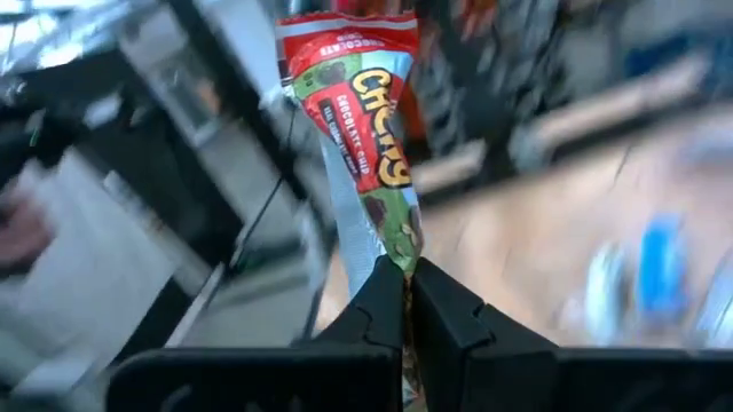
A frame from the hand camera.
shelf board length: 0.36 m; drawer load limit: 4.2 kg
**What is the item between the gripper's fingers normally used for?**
It is normally eaten as a snack.

**Could you work out the distance between the red-and-green wrapped granola bar located at column 367, row 126 and the surface at column 305, row 58?**
0.035 m

**what depth is the surface at column 187, row 311 at**
2.411 m

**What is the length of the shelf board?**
The shelf board is 0.36 m long.

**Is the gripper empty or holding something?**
The gripper is holding a wrapped snack bar between its fingers.

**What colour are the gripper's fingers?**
Black

**What's the camera's distance to the surface at column 535, row 286?**
0.451 m

